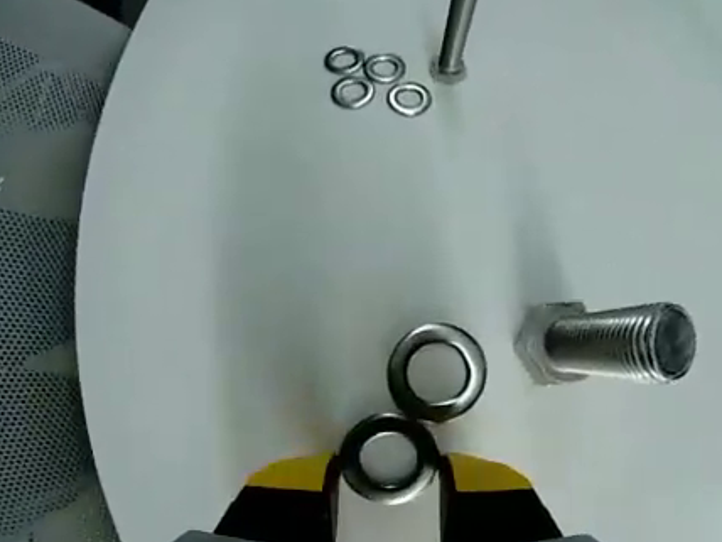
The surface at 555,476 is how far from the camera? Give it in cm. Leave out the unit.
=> 10.4
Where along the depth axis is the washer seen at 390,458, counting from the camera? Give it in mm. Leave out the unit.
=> 110
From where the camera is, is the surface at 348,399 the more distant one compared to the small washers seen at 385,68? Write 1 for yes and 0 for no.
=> 0
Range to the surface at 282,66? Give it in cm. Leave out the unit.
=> 14.7
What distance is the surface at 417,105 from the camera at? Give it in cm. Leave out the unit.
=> 13.6
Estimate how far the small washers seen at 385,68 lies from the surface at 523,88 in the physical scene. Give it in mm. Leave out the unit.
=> 63
